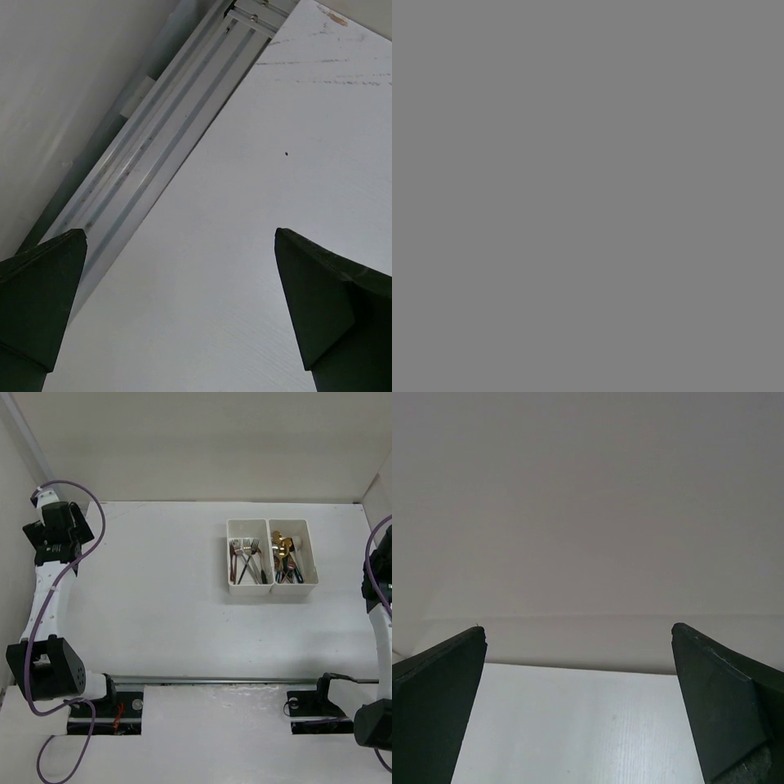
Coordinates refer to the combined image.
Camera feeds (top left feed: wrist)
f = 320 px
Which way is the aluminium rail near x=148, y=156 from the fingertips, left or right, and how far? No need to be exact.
5 centimetres left
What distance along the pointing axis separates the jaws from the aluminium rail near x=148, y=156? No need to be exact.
around 23 centimetres
